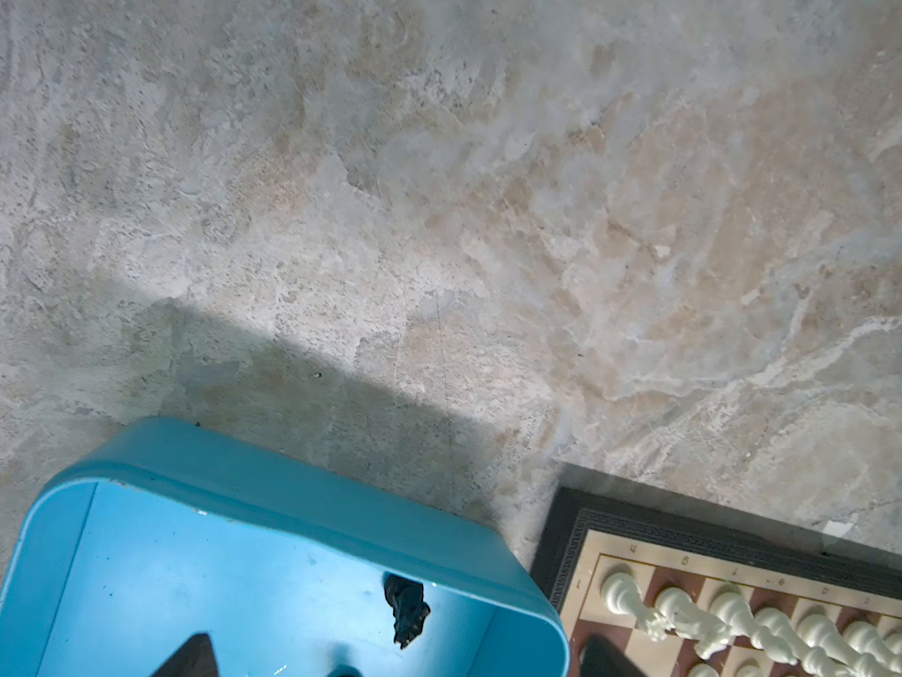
Which way must the board near (x=602, y=537) move, left or right in the image, to line up with the gripper? left
I need the blue tray near (x=188, y=535) at the board near (x=602, y=537). Do I move it left or right in the picture? right
Would going 2 inches forward leave the gripper's fingertips short of the blue tray near (x=188, y=535)? True or false? True
